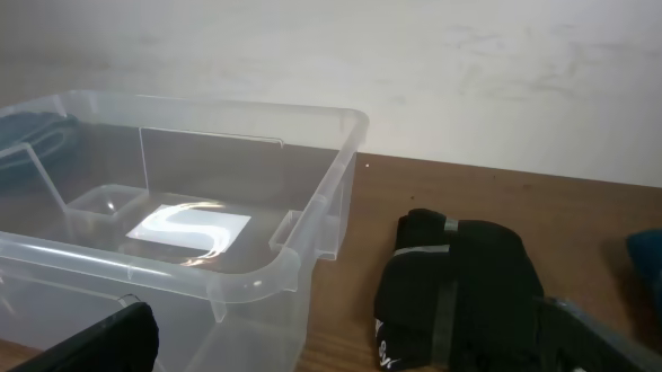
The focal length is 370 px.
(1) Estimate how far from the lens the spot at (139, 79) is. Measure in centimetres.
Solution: Somewhere near 69.7 centimetres.
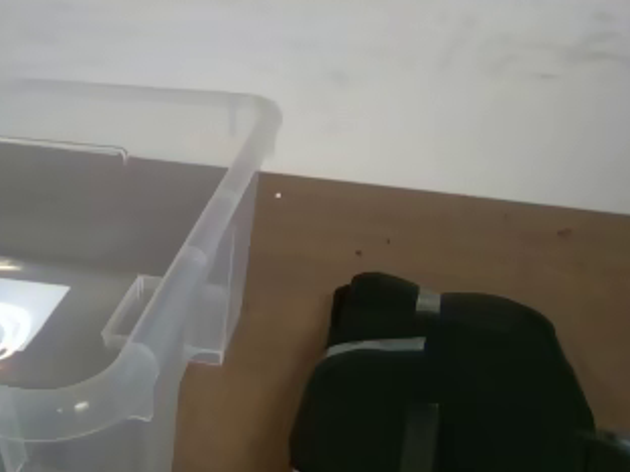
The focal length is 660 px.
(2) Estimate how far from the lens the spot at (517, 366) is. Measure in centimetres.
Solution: Somewhere near 33.2 centimetres.
